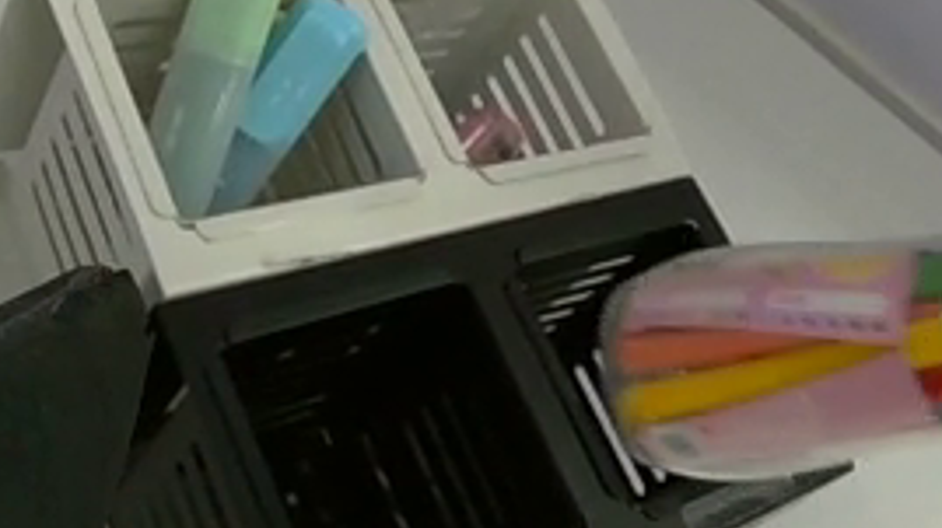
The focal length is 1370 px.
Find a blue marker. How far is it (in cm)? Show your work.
Location: (320, 36)
Endpoints: (222, 175), (345, 5)
Size in the image = sqrt((345 - 222)^2 + (175 - 5)^2) = 210 px
True size: about 6.0 cm
Distance from the camera = focal length * true size / size in the image = 1370 * 6.0 / 210 = 39.1 cm
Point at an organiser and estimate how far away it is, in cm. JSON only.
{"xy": [485, 15], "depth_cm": 48.9}
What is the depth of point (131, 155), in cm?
34.5
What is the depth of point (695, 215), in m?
0.442
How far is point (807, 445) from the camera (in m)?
0.277
